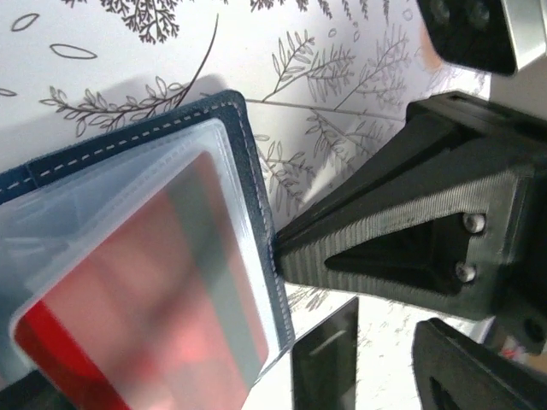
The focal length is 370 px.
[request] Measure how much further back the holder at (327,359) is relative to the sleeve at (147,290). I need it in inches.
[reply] 3.7 inches.
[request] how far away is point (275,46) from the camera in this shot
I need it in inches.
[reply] 4.7 inches.
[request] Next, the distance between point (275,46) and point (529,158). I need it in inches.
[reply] 3.3 inches.
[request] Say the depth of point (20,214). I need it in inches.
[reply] 3.0 inches.
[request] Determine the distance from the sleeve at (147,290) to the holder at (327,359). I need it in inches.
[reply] 4.8 inches.
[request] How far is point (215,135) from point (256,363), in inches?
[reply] 3.1 inches.
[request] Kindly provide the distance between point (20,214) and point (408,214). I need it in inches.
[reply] 4.1 inches.
